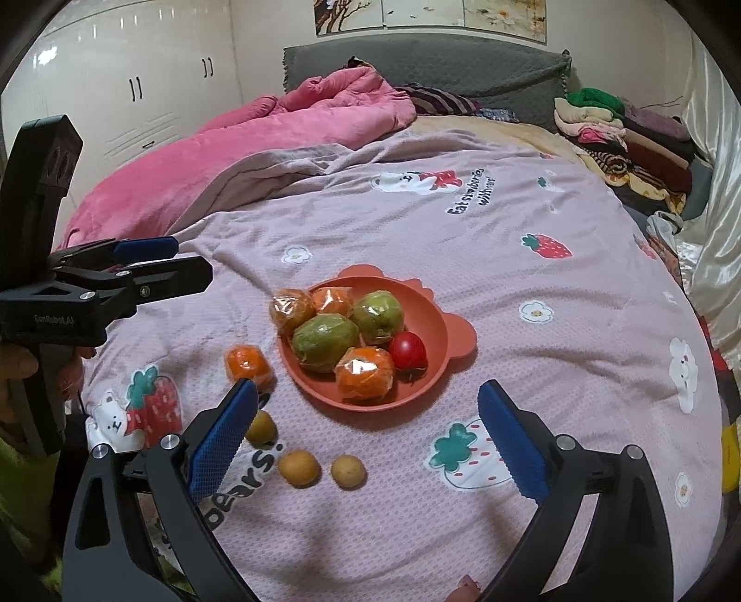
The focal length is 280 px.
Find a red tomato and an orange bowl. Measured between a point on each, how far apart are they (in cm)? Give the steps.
Red tomato: pixel (407, 350), depth ~ 21.0 cm
Orange bowl: pixel (448, 337), depth ~ 21.6 cm
Gap across the image ~ 3.5 cm
Depth gap = 21.6 - 21.0 = 0.6 cm
Total distance = sqrt(gap across the image**2 + depth gap**2) = sqrt(3.5**2 + 0.6**2) = 3.6 cm
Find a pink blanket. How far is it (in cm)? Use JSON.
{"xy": [348, 107], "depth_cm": 70.7}
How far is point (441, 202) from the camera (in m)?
0.415
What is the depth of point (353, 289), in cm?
28.5
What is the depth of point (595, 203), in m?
0.443
